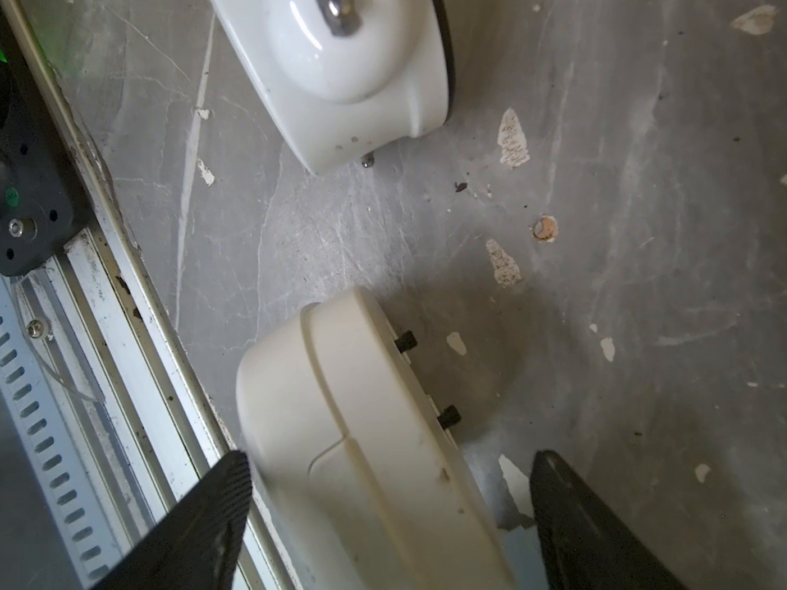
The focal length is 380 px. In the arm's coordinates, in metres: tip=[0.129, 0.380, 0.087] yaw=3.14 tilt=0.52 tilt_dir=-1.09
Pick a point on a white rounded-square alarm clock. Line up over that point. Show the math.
White rounded-square alarm clock: pixel (357, 441)
Spot straight below the gripper: (384, 471)
Gap right in the image: about -0.003 m
Gap up in the image: about 0.013 m
Image right, in the arm's axes = (cos(yaw), sin(yaw)) = (cos(3.14), sin(3.14)) = (-1.000, 0.002)
Image up, in the arm's axes = (-sin(yaw), cos(yaw)) = (-0.002, -1.000)
Move = gap right * image right + gap up * image up = -0.003 * (-1.000, 0.002) + 0.013 * (-0.002, -1.000) = (0.003, -0.013) m
Goal = tip + move = (0.129, 0.380) + (0.003, -0.013) = (0.132, 0.367) m
Length of the move = sqrt(0.003^2 + (-0.013)^2) = 0.013 m
Lined up to begin with (within 0.02 m)? 0.013 < 0.02, so yes
